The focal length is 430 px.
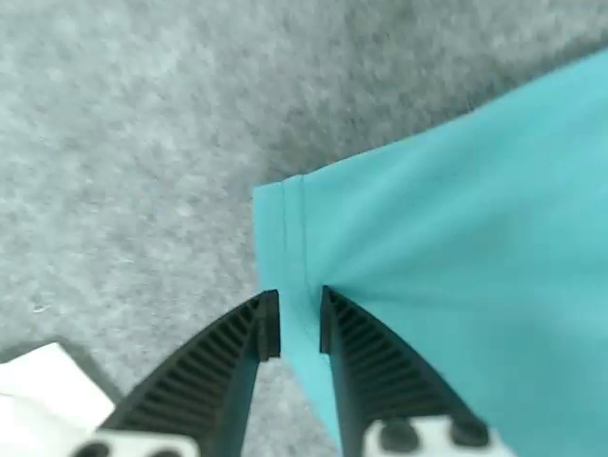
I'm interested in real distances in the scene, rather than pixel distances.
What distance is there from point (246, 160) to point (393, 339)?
0.294ft

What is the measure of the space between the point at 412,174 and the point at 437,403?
0.252ft

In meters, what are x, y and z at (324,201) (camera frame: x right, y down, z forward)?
(0.007, -0.009, 0.148)

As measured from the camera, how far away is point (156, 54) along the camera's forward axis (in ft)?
0.54

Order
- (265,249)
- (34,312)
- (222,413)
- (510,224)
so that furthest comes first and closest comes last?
(34,312) → (265,249) → (510,224) → (222,413)

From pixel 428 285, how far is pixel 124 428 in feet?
0.33

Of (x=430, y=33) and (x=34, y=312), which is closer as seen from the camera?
(x=430, y=33)

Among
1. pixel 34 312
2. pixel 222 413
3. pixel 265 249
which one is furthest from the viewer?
pixel 34 312

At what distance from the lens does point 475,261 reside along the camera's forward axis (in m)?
0.14

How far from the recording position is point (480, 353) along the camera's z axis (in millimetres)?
143

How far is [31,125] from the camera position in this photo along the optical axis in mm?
177

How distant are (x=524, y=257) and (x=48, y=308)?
0.608 feet

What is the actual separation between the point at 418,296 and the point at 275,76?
3.68 inches

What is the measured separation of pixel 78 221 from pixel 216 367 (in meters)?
0.11

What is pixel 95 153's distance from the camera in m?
0.17

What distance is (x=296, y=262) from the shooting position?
0.496ft

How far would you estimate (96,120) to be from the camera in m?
0.17

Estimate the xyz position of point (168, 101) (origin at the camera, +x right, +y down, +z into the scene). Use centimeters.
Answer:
(-5.2, -4.9, 16.6)

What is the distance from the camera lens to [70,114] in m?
0.17

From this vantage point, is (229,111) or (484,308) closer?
(484,308)

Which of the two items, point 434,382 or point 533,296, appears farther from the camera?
point 533,296

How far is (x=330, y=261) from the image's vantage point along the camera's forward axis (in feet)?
0.48

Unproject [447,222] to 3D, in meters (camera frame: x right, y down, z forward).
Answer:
(0.046, -0.002, 0.140)
